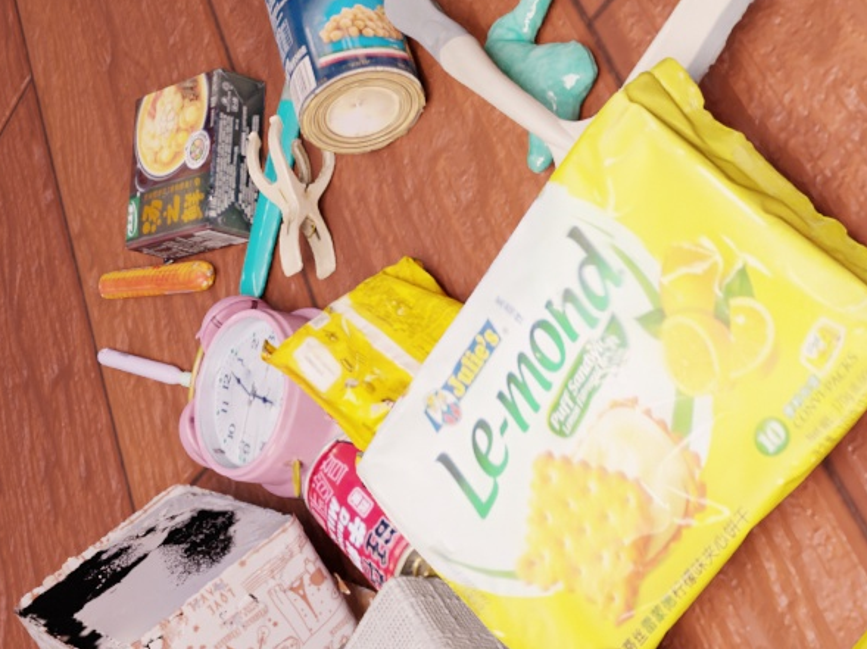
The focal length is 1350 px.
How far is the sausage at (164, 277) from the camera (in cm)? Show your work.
Edges: (98, 285), (216, 273)
True size ≈ 8.7 cm
Size in the image = √((216 - 98)² + (285 - 273)²) = 119 px
Distance = focal length · true size / size in the image = 1350 · 8.7 / 119 = 98.7 cm
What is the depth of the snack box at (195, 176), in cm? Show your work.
Edges: (203, 73), (188, 256)
True size ≈ 12.9 cm
Size in the image = √((203 - 188)² + (256 - 73)²) = 184 px
Distance = focal length · true size / size in the image = 1350 · 12.9 / 184 = 94.6 cm
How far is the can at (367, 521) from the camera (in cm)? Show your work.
Edges: (333, 441), (417, 576)
True size ≈ 8.3 cm
Size in the image = √((417 - 333)² + (576 - 441)²) = 159 px
Distance = focal length · true size / size in the image = 1350 · 8.3 / 159 = 70.5 cm
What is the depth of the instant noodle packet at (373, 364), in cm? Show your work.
Edges: (429, 271), (310, 397)
True size ≈ 9.1 cm
Size in the image = √((429 - 310)² + (397 - 271)²) = 173 px
Distance = focal length · true size / size in the image = 1350 · 9.1 / 173 = 71.0 cm
